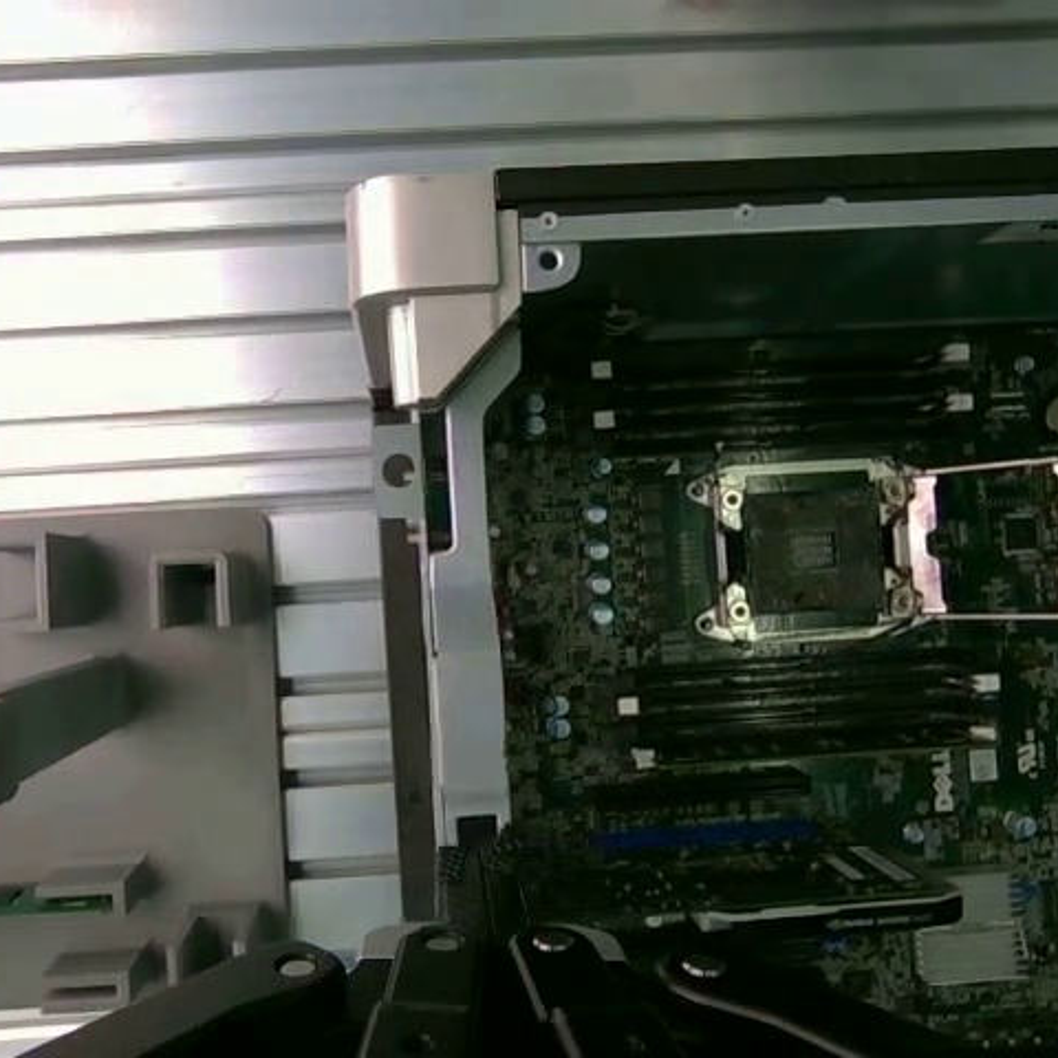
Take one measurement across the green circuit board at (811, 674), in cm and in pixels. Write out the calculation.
Real size ≈ 26.0 cm
Opposite edges: (811, 340), (811, 962)
Apparent size = 962 − 340 = 622 px
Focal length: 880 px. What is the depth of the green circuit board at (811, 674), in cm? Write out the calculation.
Depth = focal length × real size / apparent size = 880 × 26.0 / 622 = 36.8 cm
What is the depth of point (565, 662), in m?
0.363
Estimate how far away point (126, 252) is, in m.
0.384
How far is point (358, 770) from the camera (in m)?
0.379
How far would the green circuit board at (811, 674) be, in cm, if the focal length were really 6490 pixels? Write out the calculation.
Depth = focal length × real size / apparent size = 6490 × 26.0 / 622 = 271.3 cm
